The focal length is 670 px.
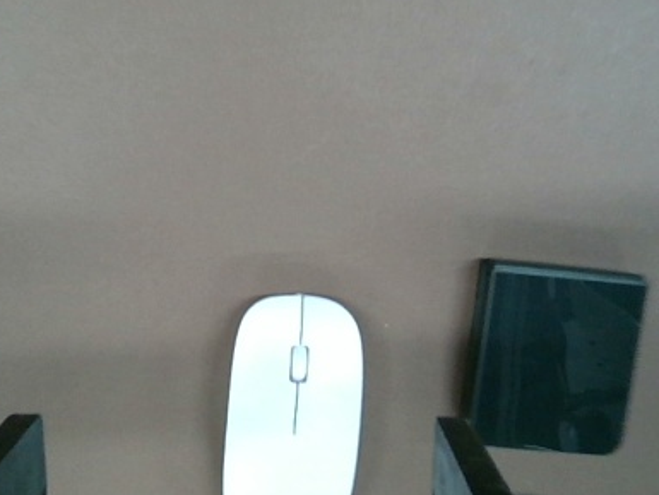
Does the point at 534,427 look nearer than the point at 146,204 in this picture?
No

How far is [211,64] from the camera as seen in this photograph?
279mm

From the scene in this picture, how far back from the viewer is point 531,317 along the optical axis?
29.8cm

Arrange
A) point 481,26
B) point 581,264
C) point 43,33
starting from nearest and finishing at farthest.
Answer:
point 43,33
point 481,26
point 581,264

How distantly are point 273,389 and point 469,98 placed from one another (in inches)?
6.02

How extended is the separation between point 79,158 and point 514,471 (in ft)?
0.810

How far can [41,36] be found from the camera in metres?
0.269

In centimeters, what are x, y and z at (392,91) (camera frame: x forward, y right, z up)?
(29.0, 2.7, 6.8)

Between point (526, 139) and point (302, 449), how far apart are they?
0.168 m

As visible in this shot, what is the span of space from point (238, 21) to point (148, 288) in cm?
12.4

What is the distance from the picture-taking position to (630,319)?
30.4 cm

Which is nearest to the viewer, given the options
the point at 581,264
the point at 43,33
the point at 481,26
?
the point at 43,33

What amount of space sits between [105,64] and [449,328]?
0.633 feet

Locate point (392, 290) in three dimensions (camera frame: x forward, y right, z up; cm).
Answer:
(30.5, 2.8, -1.9)

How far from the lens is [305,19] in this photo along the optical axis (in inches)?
11.05

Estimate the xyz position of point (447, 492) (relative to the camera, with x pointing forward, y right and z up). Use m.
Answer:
(0.144, 0.024, -0.051)

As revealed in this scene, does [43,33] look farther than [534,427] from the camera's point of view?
No

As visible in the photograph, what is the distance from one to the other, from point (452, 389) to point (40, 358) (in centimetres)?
18.8

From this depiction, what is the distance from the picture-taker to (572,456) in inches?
12.89

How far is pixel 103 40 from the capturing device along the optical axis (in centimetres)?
27.2

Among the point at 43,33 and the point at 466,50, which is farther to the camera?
the point at 466,50

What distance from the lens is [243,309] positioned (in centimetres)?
29.9

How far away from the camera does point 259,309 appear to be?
285 mm
